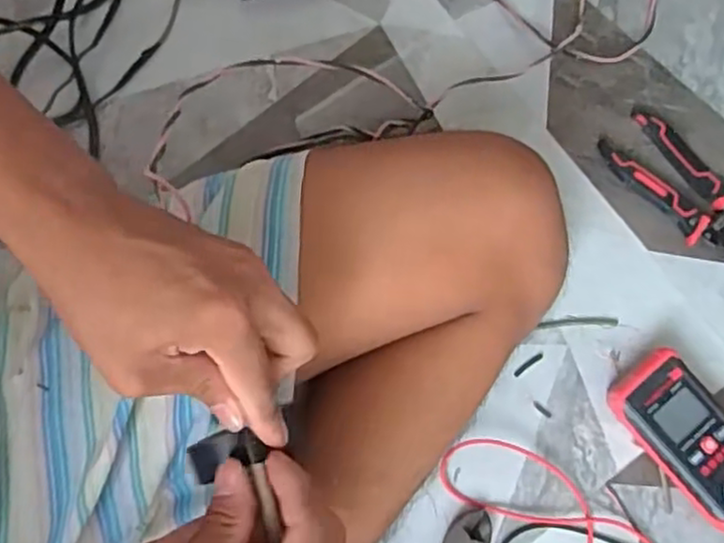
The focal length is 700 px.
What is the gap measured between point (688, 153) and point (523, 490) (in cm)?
29.1

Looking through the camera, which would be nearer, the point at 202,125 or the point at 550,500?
the point at 550,500

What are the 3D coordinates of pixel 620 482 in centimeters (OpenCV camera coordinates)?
(18.2, 14.8, 48.0)

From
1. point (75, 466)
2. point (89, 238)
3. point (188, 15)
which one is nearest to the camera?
point (89, 238)

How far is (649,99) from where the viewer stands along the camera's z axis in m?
0.56

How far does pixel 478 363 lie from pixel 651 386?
151mm

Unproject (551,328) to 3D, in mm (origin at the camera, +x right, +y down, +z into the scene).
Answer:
(141, 42, 509)

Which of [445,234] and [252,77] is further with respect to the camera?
[252,77]

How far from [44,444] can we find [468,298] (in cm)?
23.4

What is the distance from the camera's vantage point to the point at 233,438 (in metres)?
0.33

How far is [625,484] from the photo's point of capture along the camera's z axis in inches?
18.89

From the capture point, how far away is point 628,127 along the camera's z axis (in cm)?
55.2

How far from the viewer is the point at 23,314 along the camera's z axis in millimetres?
380

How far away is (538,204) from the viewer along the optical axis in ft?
1.31

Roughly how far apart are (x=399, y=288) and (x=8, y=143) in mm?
197

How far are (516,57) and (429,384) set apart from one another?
0.30m

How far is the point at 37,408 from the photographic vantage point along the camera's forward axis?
369mm

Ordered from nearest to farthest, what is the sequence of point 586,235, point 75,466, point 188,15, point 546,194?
point 75,466 → point 546,194 → point 586,235 → point 188,15

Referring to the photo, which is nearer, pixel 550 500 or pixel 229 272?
pixel 229 272

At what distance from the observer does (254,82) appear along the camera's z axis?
0.57 metres

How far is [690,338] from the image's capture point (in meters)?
0.51

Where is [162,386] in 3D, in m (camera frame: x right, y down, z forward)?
(-0.085, 0.050, 0.307)

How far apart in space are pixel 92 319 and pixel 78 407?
10.4cm
